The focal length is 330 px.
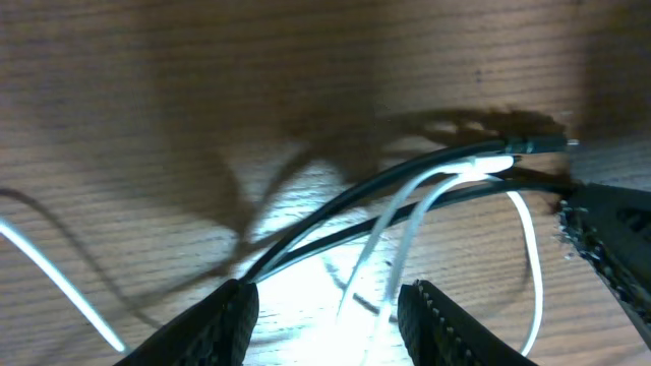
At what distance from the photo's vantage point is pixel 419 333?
0.089 m

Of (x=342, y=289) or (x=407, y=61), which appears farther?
(x=342, y=289)

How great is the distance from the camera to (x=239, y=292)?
0.093 m

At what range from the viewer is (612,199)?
0.351ft

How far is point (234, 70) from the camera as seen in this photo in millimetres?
97

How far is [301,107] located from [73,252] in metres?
0.090

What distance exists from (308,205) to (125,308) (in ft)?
0.252

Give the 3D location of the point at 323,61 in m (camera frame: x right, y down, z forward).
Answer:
(-0.001, -0.037, 0.100)

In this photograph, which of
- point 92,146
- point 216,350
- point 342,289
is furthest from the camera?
point 342,289

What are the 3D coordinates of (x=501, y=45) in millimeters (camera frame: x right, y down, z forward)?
(57, -45, 107)

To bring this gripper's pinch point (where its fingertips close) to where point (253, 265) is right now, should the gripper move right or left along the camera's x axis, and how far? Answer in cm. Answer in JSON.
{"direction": "left", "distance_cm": 2.6}

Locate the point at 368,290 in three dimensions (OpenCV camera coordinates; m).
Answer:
(0.016, 0.043, 0.132)

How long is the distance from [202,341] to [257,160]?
0.185 ft

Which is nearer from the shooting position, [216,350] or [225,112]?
[216,350]

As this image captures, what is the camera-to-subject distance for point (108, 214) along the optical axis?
0.106 m

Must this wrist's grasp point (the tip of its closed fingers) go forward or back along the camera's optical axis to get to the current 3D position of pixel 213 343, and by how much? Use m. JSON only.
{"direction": "back", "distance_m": 0.020}

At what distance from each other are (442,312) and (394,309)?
6.7 centimetres

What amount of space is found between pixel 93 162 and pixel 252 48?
60 millimetres

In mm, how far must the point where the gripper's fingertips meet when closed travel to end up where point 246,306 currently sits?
23

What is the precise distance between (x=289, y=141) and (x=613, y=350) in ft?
0.645

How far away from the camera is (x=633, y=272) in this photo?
8.8cm

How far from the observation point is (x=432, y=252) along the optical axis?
130 millimetres

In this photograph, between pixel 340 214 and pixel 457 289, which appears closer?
pixel 340 214

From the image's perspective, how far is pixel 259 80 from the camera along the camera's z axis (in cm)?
10.0

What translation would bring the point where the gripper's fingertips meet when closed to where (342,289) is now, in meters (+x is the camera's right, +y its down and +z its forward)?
(0.007, 0.008, 0.035)

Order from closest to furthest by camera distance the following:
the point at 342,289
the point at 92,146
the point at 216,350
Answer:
the point at 216,350
the point at 92,146
the point at 342,289

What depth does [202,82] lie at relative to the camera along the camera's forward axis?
0.097m
